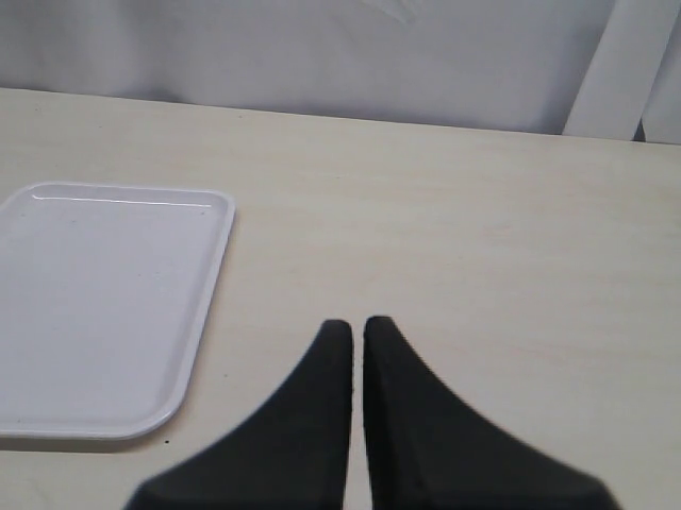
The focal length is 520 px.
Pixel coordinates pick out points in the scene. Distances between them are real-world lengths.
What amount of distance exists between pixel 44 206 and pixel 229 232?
0.567 feet

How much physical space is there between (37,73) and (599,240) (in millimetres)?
704

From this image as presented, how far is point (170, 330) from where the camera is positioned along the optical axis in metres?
0.37

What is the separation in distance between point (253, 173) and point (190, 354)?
0.26 metres

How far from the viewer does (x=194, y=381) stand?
336 millimetres

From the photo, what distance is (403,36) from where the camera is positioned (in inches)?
25.38

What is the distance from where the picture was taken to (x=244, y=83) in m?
0.69

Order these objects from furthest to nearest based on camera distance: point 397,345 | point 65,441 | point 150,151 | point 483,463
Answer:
point 150,151, point 65,441, point 397,345, point 483,463

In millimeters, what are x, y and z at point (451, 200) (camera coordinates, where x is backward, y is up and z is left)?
(-544, 37, -117)

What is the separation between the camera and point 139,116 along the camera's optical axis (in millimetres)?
653

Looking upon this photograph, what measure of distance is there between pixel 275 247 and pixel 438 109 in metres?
0.35

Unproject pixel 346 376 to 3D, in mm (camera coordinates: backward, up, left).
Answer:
(-91, -25, -1)

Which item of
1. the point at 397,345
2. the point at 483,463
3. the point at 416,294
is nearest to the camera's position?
the point at 483,463

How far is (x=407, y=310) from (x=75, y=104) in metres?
0.52

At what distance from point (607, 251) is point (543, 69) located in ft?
0.91

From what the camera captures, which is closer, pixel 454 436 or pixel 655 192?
pixel 454 436

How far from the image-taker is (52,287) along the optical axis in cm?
39.6

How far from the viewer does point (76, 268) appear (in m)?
0.41

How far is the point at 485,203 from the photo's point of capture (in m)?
0.54

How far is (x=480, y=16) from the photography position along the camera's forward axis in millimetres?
627

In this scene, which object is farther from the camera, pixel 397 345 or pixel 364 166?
pixel 364 166

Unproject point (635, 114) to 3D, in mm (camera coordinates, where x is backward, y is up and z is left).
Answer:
(-651, 149, -365)

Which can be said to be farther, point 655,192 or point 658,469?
point 655,192
